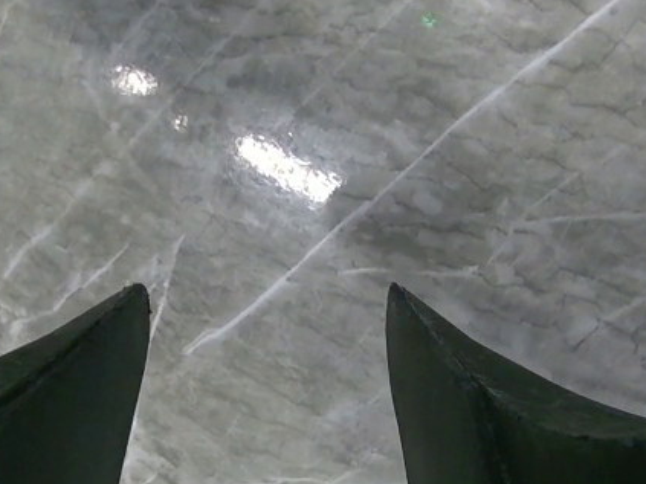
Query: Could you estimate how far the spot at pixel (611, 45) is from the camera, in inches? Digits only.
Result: 6.7
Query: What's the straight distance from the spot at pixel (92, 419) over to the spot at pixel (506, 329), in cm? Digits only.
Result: 13.7
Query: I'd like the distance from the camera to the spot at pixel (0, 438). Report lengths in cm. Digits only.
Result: 7.2
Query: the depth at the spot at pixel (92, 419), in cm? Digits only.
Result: 10.6
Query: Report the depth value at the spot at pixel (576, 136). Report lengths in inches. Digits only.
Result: 7.1
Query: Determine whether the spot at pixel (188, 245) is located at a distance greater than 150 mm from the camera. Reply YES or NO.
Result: YES
